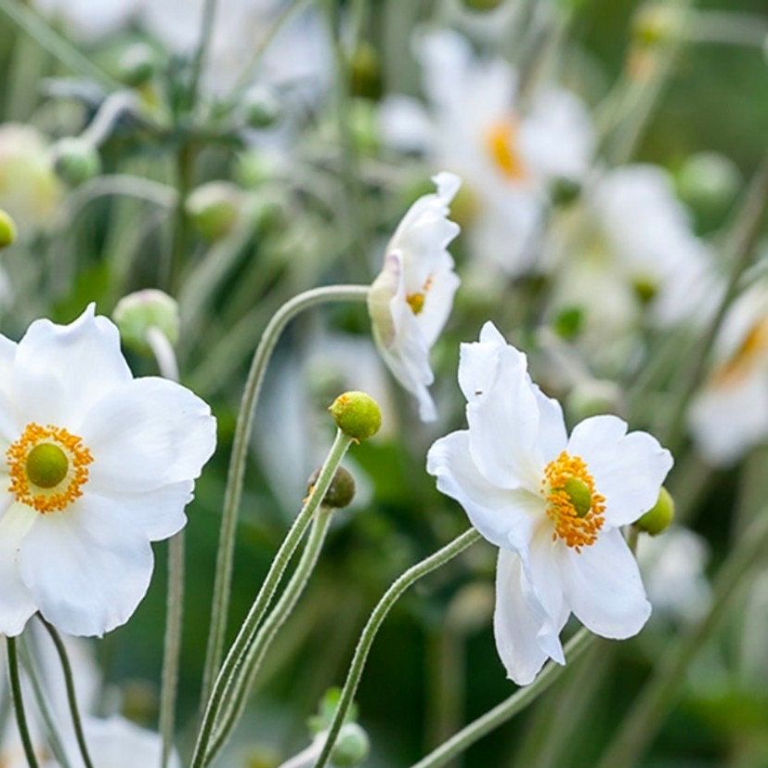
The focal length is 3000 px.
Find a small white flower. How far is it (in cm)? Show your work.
Position in the image: (548, 505)
Edge pixels: (488, 323), (591, 631)
Size in the image = √((591 − 488)² + (631 − 323)²) = 325 px
Physical size ≈ 5.6 cm
Depth = focal length × physical size ÷ size in the image = 3000 × 5.6 ÷ 325 = 51.7 cm
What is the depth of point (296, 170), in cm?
77.6
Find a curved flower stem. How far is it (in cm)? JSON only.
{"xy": [237, 657], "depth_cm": 51.5}
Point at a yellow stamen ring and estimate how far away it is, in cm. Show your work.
Position in the image: (572, 501)
Edge pixels: (560, 453), (584, 546)
Size in the image = √((584 − 560)² + (546 − 453)²) = 96 px
Physical size ≈ 1.7 cm
Depth = focal length × physical size ÷ size in the image = 3000 × 1.7 ÷ 96 = 53.1 cm
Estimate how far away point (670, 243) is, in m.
0.84
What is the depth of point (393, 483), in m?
0.77
